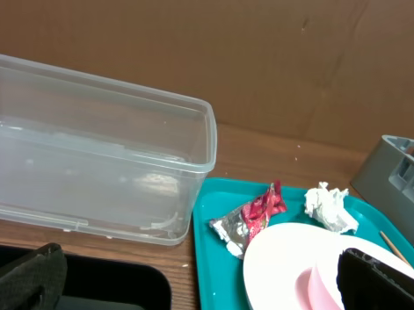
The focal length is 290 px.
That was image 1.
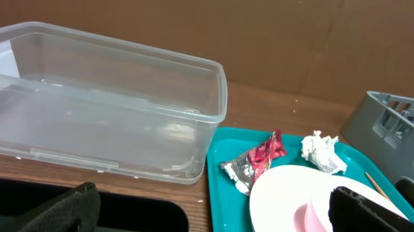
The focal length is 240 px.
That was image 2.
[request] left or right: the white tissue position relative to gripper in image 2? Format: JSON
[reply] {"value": "right"}
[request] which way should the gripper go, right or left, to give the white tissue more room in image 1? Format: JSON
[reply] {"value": "left"}
